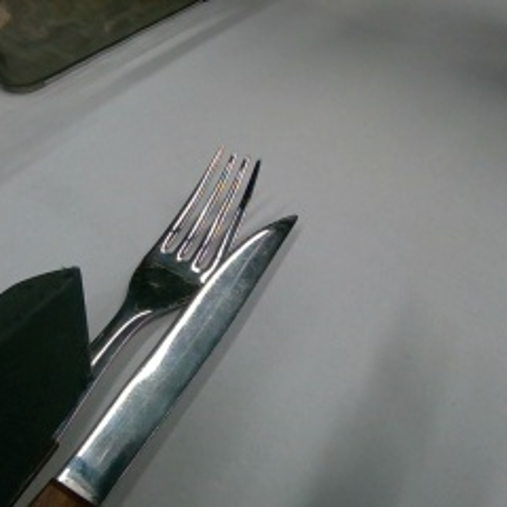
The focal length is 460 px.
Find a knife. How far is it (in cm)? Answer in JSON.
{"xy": [81, 484], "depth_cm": 10.6}
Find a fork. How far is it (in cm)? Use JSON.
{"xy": [176, 269], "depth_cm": 15.1}
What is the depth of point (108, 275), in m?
0.148
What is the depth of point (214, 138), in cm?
19.8
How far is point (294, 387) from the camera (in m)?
0.131
